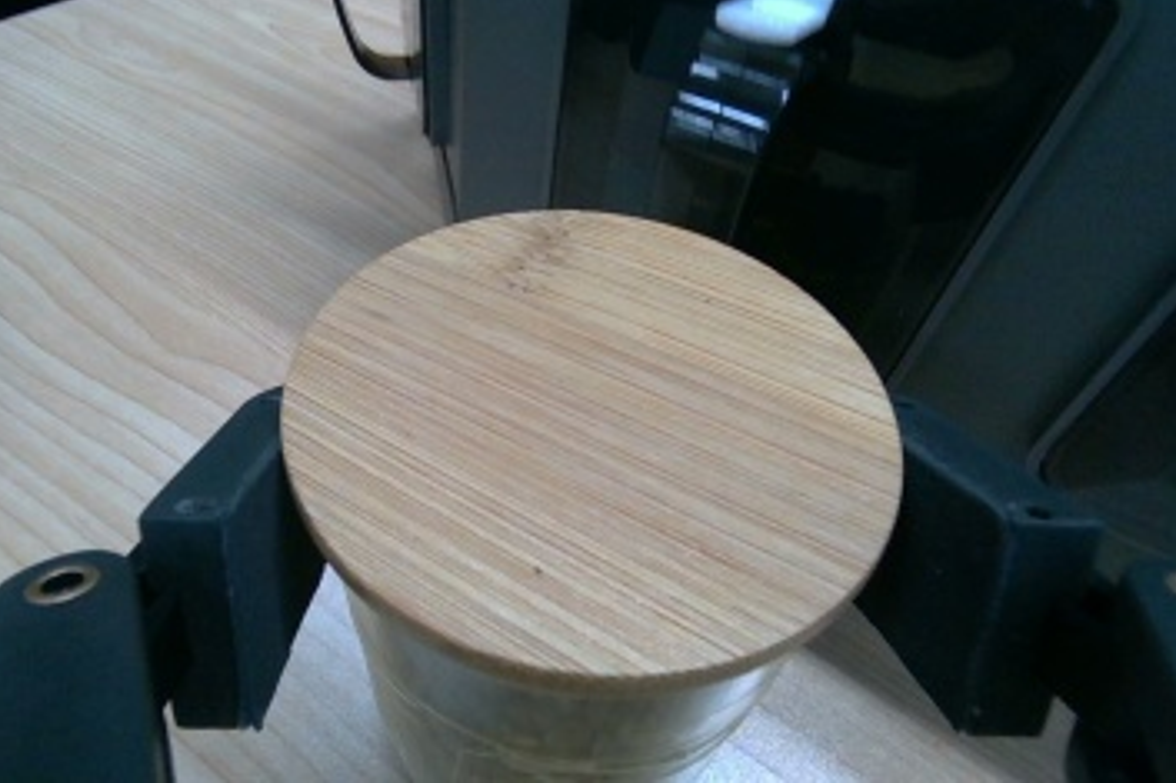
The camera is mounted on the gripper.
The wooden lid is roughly 5.4cm across.
